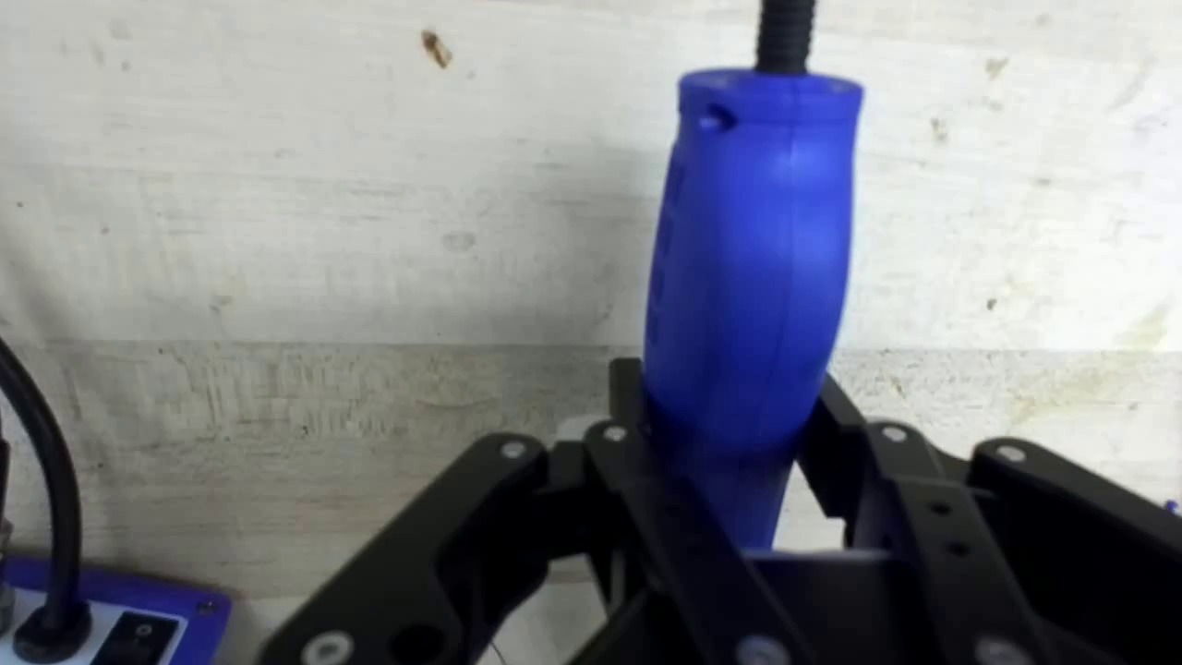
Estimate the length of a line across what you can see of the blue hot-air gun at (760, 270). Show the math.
Actual span ≈ 3.6 cm
Endpoints: (653, 255), (846, 283)
Span in pixels = √((846 − 653)² + (283 − 255)²) = 195 px
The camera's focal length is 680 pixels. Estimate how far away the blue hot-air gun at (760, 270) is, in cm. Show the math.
Depth = focal length × actual span ÷ span in pixels = 680 × 3.6 ÷ 195 = 12.6 cm
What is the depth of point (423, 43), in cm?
16.7
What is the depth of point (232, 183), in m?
0.173
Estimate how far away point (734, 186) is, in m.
0.115
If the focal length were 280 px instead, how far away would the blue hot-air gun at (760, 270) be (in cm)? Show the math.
Depth = focal length × actual span ÷ span in pixels = 280 × 3.6 ÷ 195 = 5.2 cm
